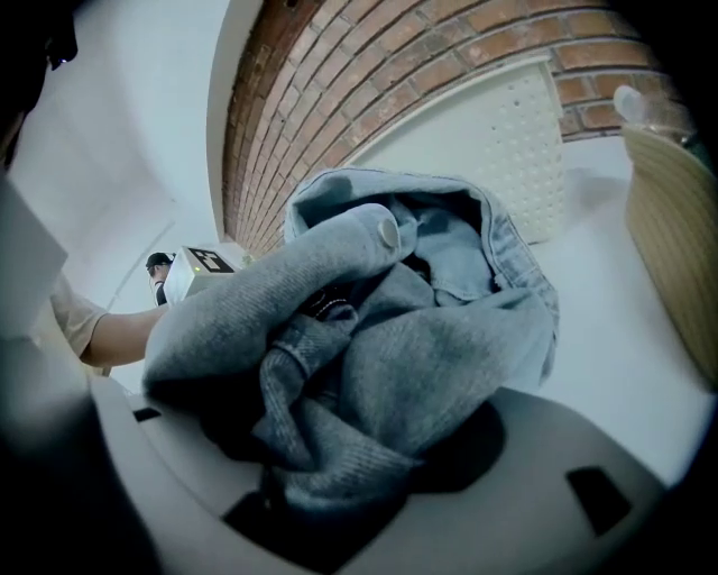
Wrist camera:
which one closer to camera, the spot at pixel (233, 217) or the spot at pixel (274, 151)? The spot at pixel (274, 151)
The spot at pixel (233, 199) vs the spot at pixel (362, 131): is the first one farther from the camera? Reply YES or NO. YES
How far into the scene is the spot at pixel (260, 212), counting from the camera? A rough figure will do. 978 mm
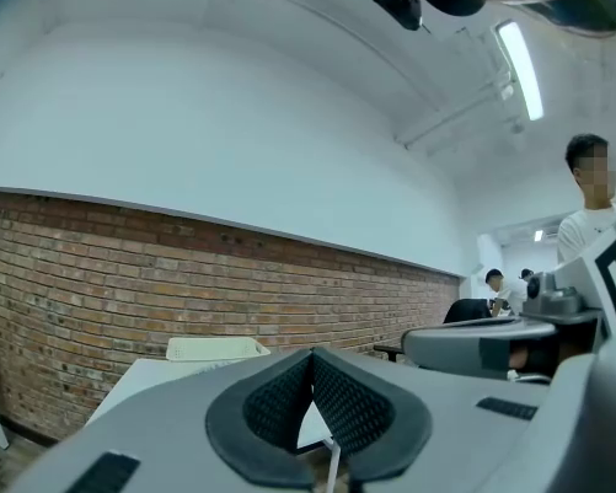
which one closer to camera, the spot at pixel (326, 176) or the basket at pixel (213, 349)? The basket at pixel (213, 349)
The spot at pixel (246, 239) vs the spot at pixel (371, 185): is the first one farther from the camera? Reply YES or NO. NO
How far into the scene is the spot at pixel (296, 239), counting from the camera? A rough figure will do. 1005 mm
